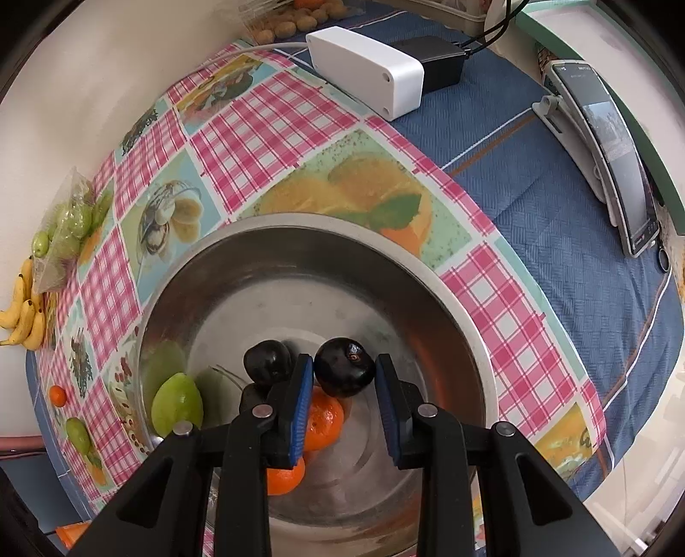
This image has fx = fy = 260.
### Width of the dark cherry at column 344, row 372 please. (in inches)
1.1 in

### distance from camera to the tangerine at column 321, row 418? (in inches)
4.7 in

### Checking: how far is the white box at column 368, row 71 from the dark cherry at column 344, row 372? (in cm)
19.0 cm

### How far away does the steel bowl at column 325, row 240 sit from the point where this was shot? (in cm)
13.2 cm

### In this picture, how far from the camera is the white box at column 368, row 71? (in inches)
5.2 in

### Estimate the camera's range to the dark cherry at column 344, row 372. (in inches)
4.5 in

